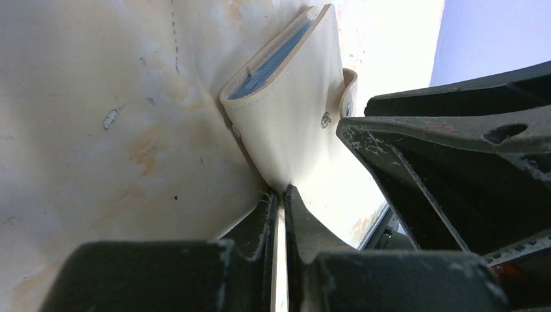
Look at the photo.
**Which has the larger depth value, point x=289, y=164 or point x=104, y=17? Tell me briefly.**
Checking point x=289, y=164 against point x=104, y=17, the farther from the camera turns out to be point x=289, y=164.

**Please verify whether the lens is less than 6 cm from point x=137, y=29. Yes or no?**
No

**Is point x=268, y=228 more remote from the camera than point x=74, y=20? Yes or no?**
Yes

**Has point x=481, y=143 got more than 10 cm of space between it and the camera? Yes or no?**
No

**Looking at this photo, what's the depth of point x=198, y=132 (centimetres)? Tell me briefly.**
From the viewpoint of this photo, point x=198, y=132 is 10.5 cm away.

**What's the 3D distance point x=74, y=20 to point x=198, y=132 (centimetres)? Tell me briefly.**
Point x=74, y=20 and point x=198, y=132 are 4.9 cm apart.

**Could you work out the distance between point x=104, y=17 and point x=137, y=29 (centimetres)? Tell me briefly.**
The distance from point x=104, y=17 to point x=137, y=29 is 0.9 cm.

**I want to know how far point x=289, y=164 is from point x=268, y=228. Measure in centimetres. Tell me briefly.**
The 3D distance between point x=289, y=164 and point x=268, y=228 comes to 4.8 cm.

